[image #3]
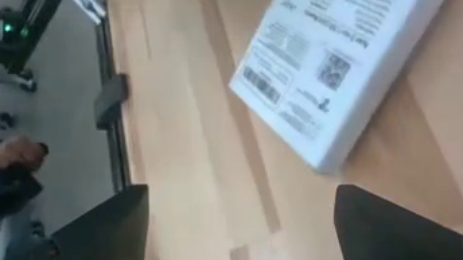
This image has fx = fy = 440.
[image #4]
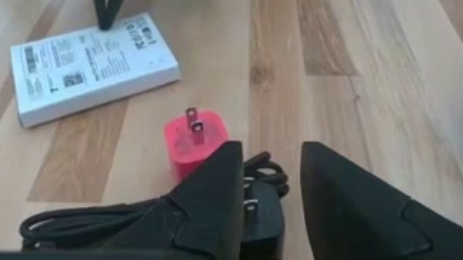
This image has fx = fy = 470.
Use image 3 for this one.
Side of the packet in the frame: right.
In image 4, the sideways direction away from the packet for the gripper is right.
